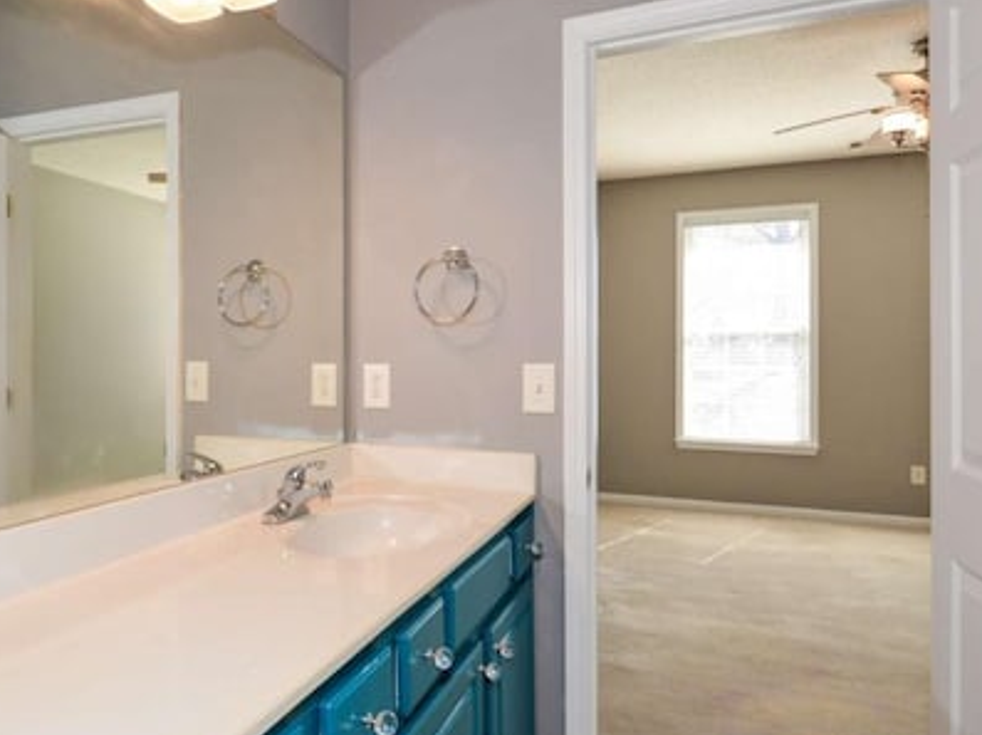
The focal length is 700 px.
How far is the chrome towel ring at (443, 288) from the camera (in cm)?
197.2
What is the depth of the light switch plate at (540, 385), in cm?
186.2
